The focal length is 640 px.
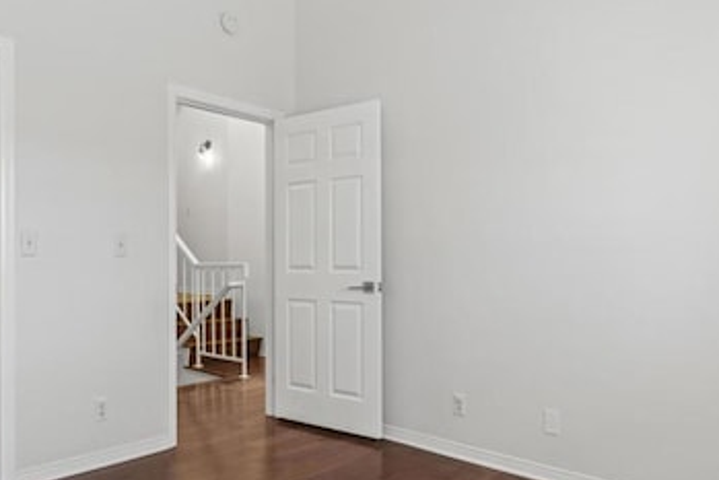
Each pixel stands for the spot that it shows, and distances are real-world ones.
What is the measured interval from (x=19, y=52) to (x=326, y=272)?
212 centimetres

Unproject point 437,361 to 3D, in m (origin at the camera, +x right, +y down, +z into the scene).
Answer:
(0.44, 0.71, 3.77)

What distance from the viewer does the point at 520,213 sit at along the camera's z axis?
347cm

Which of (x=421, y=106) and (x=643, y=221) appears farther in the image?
(x=421, y=106)

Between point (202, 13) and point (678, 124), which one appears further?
point (202, 13)

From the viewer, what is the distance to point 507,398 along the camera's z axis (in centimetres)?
347

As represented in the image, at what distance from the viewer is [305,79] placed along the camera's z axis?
443cm

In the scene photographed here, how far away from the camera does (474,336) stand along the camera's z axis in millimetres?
3615

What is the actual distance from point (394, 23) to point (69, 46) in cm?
189

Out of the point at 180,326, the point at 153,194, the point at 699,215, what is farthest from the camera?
the point at 180,326

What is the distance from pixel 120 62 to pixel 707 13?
2843 millimetres

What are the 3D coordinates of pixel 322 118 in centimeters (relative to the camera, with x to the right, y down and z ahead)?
(-25, -78, 415)

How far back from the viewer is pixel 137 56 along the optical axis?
3.54m

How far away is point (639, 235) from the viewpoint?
3087 mm

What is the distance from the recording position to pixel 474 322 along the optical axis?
11.9 ft

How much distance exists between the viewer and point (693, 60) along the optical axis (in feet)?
9.74

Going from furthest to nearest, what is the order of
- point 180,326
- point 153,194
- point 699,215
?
point 180,326, point 153,194, point 699,215

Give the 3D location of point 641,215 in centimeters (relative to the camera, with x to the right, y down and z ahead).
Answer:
(129, -11, 309)

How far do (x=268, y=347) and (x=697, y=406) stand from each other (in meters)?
2.62

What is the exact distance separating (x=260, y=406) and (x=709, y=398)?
297cm

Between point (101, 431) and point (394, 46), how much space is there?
2.81m

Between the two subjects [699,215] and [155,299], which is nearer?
[699,215]

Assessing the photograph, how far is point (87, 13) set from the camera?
10.9ft
